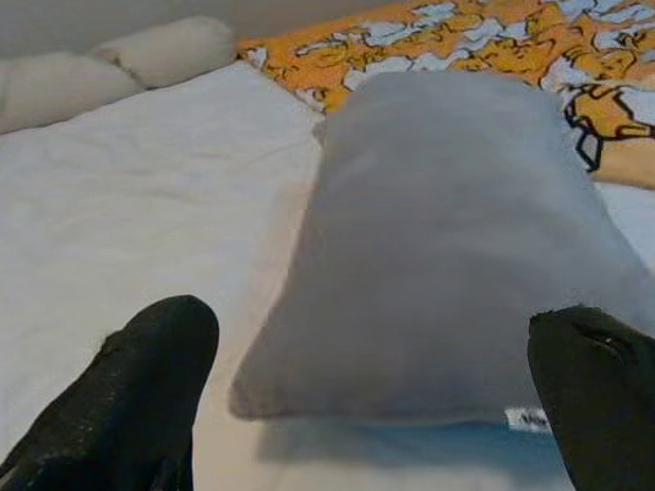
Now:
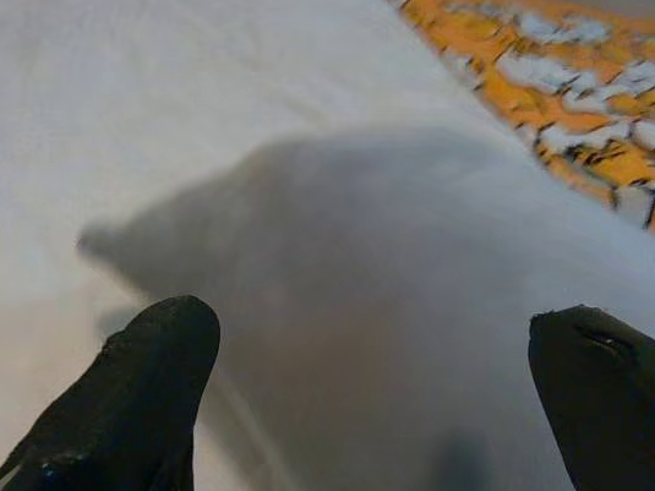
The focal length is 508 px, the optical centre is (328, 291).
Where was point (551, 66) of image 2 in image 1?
[394, 62]
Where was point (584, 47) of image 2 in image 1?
[430, 30]
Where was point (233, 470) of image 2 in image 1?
hidden
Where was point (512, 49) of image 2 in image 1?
[359, 62]
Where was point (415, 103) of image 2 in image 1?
[267, 145]
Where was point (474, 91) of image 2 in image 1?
[323, 111]
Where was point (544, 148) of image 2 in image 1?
hidden
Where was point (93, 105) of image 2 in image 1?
[7, 251]
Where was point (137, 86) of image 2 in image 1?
[40, 223]
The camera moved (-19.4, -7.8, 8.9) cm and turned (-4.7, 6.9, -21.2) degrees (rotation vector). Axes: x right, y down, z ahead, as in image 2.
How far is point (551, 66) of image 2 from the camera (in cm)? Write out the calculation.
In image 1: (394, 62)
Lens distortion: small
Without the rotation = (394, 62) rotated by (4.7, -6.9, 21.2) degrees = (423, 45)
Shift in x = 423 − 551 = -128 px
Pixels from centre = 423 − 328 = 95 px
Depth = (focal length × move right − pixels from centre × move ahead) ÷ shift = (508 × (-19.4) − 95 × 8.9) ÷ (-128) = (-9855.2 − 845.5) ÷ (-128) = -10700.7 ÷ (-128) = 83.6 cm
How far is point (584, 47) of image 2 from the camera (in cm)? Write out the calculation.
In image 1: (430, 30)
Lens distortion: small
Without the rotation = (430, 30) rotated by (4.7, -6.9, 21.2) degrees = (468, 29)
Shift in x = 468 − 584 = -116 px
Pixels from centre = 468 − 328 = 140 px
Depth = (focal length × move right − pixels from centre × move ahead) ÷ shift = (508 × (-19.4) − 140 × 8.9) ÷ (-116) = (-9855.2 − 1246) ÷ (-116) = -11101.2 ÷ (-116) = 95.7 cm
